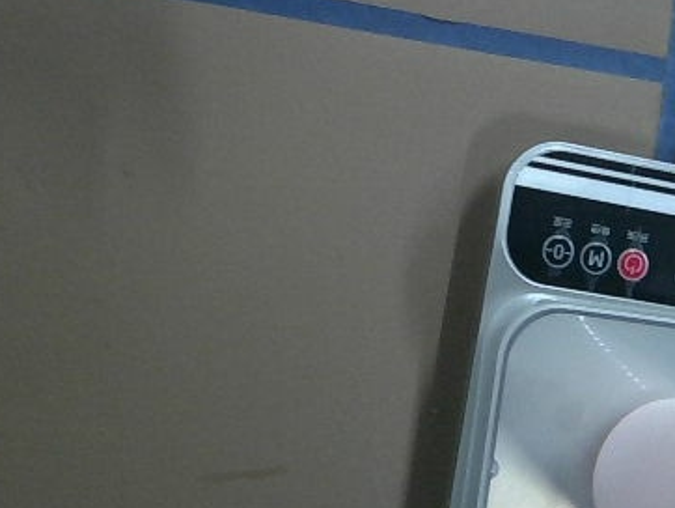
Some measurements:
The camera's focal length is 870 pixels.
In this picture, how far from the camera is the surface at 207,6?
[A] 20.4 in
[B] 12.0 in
B
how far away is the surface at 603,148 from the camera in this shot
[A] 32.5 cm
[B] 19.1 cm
A
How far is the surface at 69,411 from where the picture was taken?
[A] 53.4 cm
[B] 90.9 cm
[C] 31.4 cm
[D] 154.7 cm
C
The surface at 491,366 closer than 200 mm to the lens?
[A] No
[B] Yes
A
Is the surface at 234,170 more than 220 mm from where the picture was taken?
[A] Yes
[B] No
A
